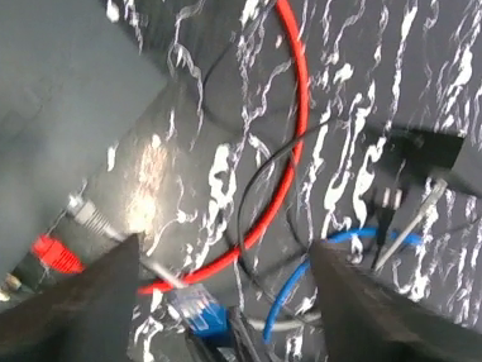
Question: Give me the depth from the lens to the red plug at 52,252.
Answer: 27.6 centimetres

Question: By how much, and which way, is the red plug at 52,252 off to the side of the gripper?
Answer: 10.1 centimetres to the left

